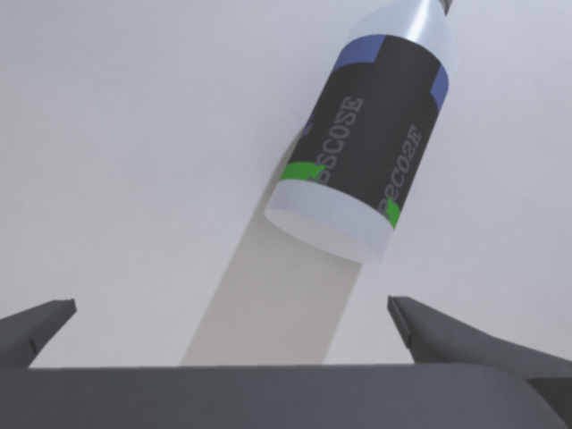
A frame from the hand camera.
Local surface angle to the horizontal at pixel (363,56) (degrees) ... 39 deg
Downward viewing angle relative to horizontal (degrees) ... 78 deg
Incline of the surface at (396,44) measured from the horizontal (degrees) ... 16 deg
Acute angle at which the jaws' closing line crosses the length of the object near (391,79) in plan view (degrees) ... 65 deg
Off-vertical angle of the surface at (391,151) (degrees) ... 74 deg
